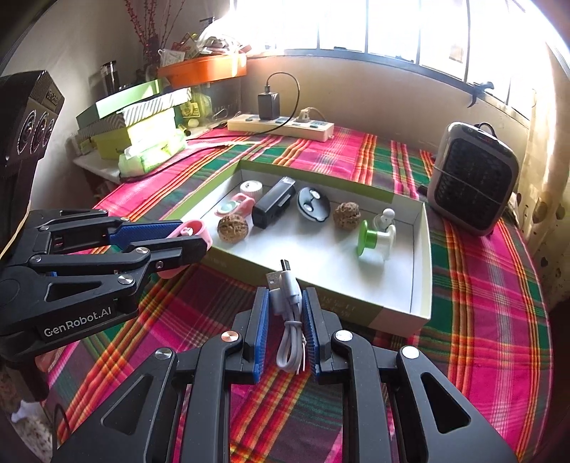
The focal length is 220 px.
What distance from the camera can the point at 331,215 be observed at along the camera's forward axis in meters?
0.242

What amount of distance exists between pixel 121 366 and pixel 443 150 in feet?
1.339

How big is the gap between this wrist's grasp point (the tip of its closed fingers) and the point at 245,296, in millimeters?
57

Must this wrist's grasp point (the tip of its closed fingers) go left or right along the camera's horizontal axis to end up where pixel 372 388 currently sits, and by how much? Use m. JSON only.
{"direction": "right", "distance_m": 0.026}

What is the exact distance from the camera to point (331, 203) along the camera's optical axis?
25.7 cm

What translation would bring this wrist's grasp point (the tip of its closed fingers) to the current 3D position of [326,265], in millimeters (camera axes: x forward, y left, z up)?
(65, -37, 13)

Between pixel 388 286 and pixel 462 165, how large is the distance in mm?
179

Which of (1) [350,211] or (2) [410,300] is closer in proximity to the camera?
(2) [410,300]

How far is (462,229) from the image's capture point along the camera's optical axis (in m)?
0.227

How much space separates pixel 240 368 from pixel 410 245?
0.691 feet

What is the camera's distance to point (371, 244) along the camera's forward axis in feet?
0.604

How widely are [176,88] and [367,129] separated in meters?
0.563

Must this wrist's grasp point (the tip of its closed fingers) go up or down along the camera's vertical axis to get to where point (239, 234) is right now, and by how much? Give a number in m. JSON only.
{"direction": "up", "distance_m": 0.040}

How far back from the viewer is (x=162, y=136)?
36.5 centimetres

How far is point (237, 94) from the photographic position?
0.585 meters

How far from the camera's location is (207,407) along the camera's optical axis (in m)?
0.045

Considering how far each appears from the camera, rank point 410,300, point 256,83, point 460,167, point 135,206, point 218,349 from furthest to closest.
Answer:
point 256,83
point 135,206
point 460,167
point 410,300
point 218,349

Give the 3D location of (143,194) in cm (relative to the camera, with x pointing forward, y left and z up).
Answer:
(29.6, 22.5, 7.1)

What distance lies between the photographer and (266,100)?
424 millimetres

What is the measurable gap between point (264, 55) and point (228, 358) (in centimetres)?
75.1

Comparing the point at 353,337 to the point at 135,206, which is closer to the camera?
the point at 353,337

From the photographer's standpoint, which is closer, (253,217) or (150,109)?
(253,217)

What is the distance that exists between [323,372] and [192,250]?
0.339 feet

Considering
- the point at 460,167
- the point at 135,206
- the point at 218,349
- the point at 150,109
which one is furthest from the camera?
the point at 150,109

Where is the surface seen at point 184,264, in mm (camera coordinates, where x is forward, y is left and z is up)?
(126, 62, -16)

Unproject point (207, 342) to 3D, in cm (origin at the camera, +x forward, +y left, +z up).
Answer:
(7.3, 2.9, -3.9)

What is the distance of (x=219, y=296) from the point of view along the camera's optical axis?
17.5cm
